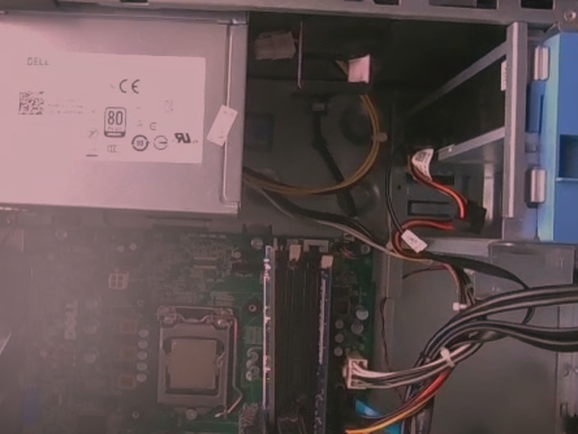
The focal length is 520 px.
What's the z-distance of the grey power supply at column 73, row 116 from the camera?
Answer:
It's roughly 0.199 metres from the lens.
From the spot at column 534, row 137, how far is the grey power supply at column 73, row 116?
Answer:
Estimated: 0.184 metres.
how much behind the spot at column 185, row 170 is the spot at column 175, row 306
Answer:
Around 0.133 metres deeper.
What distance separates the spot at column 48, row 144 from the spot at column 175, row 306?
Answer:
Just about 0.166 metres.
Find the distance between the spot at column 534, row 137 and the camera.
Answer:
0.215 metres.
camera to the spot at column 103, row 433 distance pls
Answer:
It's roughly 0.330 metres from the lens.
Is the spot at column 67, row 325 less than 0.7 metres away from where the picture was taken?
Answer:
yes
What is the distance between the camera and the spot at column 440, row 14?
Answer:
Roughly 0.207 metres from the viewpoint.
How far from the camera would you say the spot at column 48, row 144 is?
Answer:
The depth is 0.198 metres.
